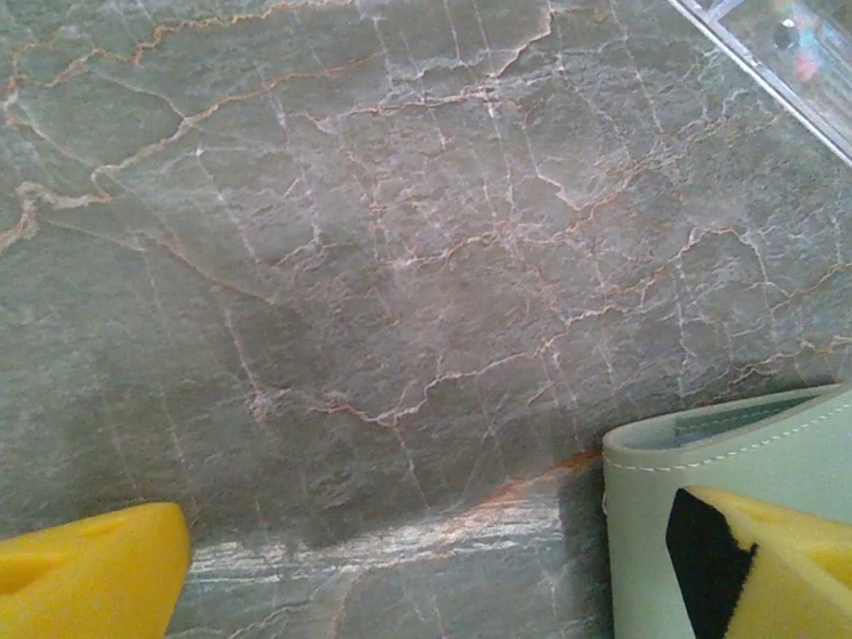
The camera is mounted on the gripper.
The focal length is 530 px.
> how far sideways is the card holder at [652, 506] from the tool tip
Measure in centimeters. Format: JSON Positive means right.
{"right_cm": 4.6}
> Give the along-axis distance from the fingertip plane to the card holder at [652, 506]. Measure in centimeters. Format: JSON
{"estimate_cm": 1.0}
